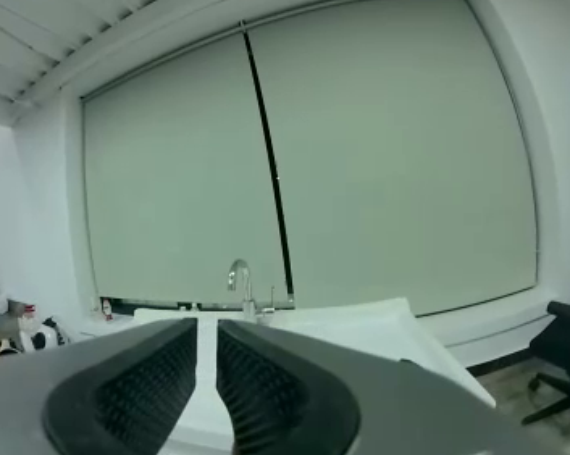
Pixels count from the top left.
The depth of the point at column 96, row 92 is 1.53 metres.
The distance from the camera to the point at column 191, row 250 is 1.55 metres.
Seen from the camera, the point at column 410, row 304 lies at a depth of 1.44 metres.
Between the point at column 276, row 207 and the point at column 412, row 252, the distance is 0.83 metres.
The point at column 412, row 252 sits 1.42 metres from the camera.
The point at column 276, row 207 has a depth from the camera of 1.48 metres.
The distance from the camera to the point at column 241, row 137 is 1.46 metres.
Looking through the camera, the point at column 168, row 247 is about 1.56 metres away.
